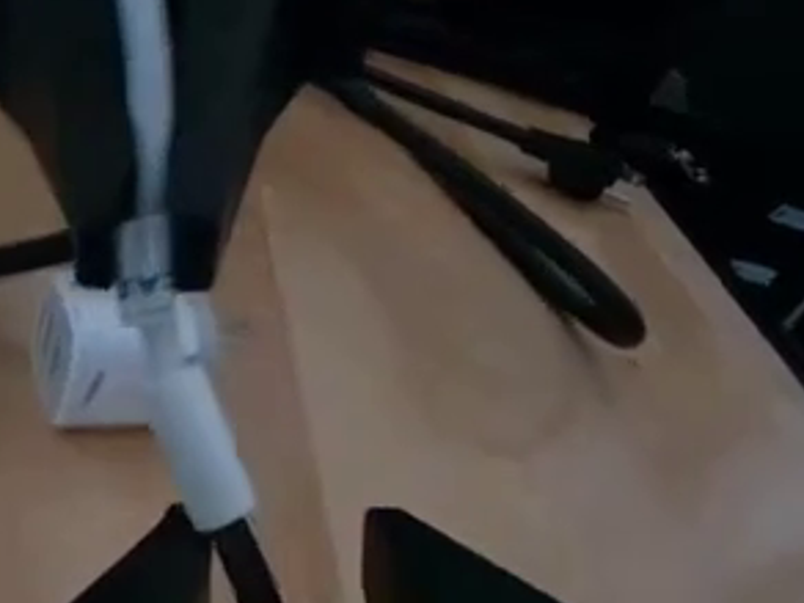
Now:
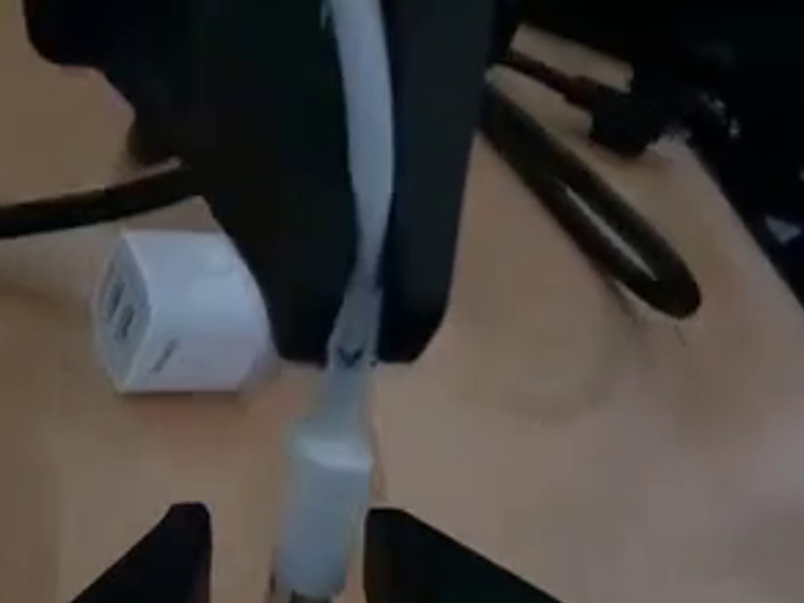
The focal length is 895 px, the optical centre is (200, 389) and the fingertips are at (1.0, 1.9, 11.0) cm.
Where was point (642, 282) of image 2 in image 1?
[588, 313]
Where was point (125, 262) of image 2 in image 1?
[54, 306]
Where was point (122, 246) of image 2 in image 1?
[51, 291]
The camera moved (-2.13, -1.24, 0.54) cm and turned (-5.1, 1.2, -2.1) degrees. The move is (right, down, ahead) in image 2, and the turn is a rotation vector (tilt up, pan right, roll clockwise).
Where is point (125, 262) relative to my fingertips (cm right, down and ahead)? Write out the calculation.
Same point in image 1: (54, 306)
Lens distortion: small
With the camera's turn undone = (54, 306) rotated by (5.1, -1.2, 2.1) degrees = (37, 219)
Shift in x = 37 − 125 = -88 px
Pixels from centre = 37 − 200 = -163 px
Depth = (focal length × move right − pixels from centre × move ahead) / shift = (895 × (-2.13) − (-163) × 0.54) / (-88) = (-1906.35 − (-88.02)) / (-88) = -1818.33 / (-88) = 20.7 cm
Right of the camera = (x − centre x) × depth / focal length = (125 − 200) × 20.7 / 895 = -1.7 cm
Down from the camera = (y − centre y) × depth / focal length = (262 − 389) × 20.7 / 895 = -2.9 cm
From the fingertips = (right, down, depth) − fingertips = (-1.7, -2.9, 20.7) − (1.0, 1.9, 11.0) = (-2.7, -4.8, 9.7) cm
Between the fingers? no
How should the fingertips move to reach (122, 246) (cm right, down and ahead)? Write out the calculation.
Same point in image 1: (51, 291)
Lens distortion: small
With the camera's turn undone = (51, 291) rotated by (5.1, -1.2, 2.1) degrees = (35, 203)
Shift in x = 35 − 122 = -87 px
Pixels from centre = 35 − 200 = -165 px
Depth = (focal length × move right − pixels from centre × move ahead) / shift = (895 × (-2.13) − (-165) × 0.54) / (-87) = (-1906.35 − (-89.1)) / (-87) = -1817.25 / (-87) = 20.9 cm
Right of the camera = (x − centre x) × depth / focal length = (122 − 200) × 20.9 / 895 = -1.8 cm
Down from the camera = (y − centre y) × depth / focal length = (246 − 389) × 20.9 / 895 = -3.3 cm
From the fingertips = (right, down, depth) − fingertips = (-1.8, -3.3, 20.9) − (1.0, 1.9, 11.0) = (-2.8, -5.2, 9.9) cm
Between the fingers? no
